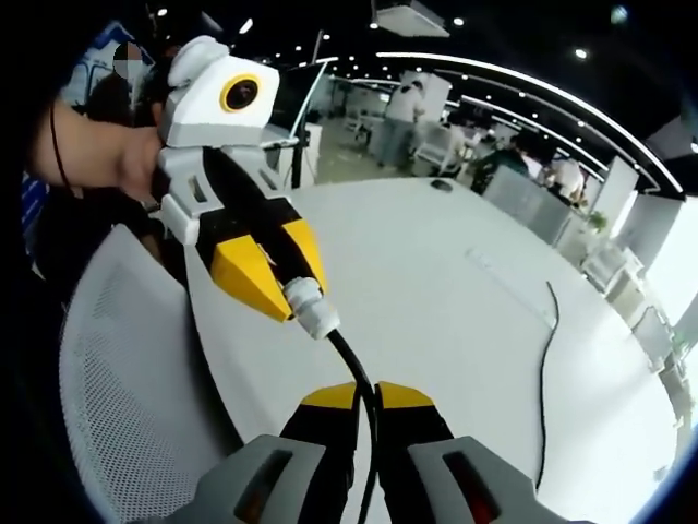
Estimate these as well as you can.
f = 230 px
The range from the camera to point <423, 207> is 70 cm.
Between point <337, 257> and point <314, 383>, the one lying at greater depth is point <337, 257>.
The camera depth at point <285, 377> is 25 cm.
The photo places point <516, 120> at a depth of 302 cm.
